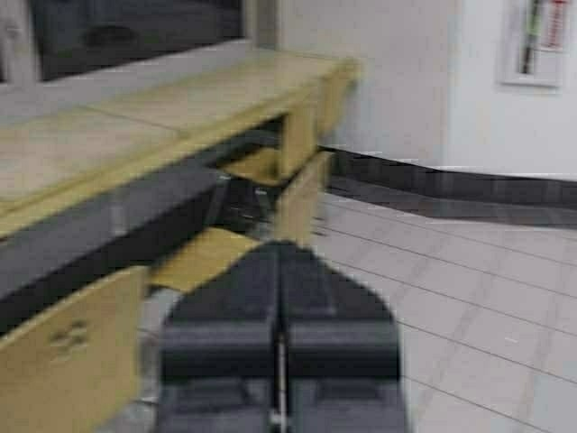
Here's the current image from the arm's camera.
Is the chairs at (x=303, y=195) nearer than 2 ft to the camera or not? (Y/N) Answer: N
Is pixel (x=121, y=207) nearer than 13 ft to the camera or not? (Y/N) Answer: Y
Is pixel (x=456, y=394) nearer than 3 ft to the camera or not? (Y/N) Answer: N
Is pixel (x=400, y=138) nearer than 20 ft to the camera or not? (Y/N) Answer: Y
